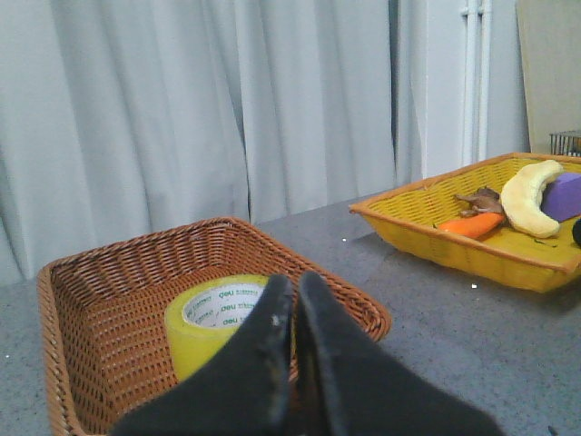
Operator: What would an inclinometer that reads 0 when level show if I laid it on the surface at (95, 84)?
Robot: Around 89 degrees.
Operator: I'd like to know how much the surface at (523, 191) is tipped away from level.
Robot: Around 49 degrees.
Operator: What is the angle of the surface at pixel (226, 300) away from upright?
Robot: Around 22 degrees.
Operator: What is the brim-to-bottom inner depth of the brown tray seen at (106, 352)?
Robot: Around 2 inches.
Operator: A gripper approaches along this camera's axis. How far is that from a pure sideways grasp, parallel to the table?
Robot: Around 19 degrees.
